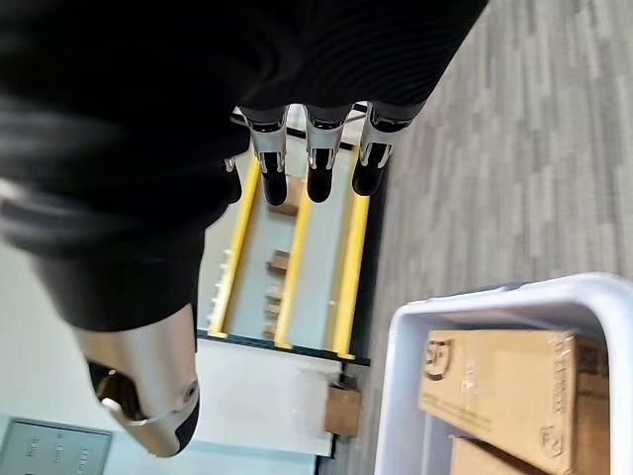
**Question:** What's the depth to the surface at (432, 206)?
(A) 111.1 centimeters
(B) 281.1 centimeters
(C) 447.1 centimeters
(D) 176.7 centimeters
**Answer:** (A) 111.1 centimeters

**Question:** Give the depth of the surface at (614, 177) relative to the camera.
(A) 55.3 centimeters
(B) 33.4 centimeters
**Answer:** (A) 55.3 centimeters

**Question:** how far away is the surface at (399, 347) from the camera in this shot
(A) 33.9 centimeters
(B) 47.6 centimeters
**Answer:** (B) 47.6 centimeters

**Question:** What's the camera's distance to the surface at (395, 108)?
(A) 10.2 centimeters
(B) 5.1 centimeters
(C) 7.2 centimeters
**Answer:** (A) 10.2 centimeters

